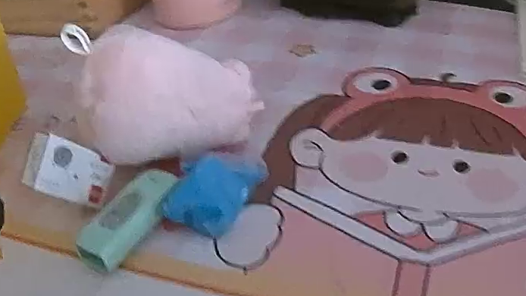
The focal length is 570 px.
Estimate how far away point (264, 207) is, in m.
0.307
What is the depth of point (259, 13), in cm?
49.4
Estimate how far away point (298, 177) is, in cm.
32.5
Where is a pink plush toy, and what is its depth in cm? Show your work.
Pixel: (153, 97)
Opposite edges: (156, 34), (174, 156)
Size in the image = √((174 − 156)² + (156 − 34)²) = 123 px
Real size ≈ 6.8 cm
Depth = focal length × real size / size in the image = 570 × 6.8 / 123 = 31.5 cm
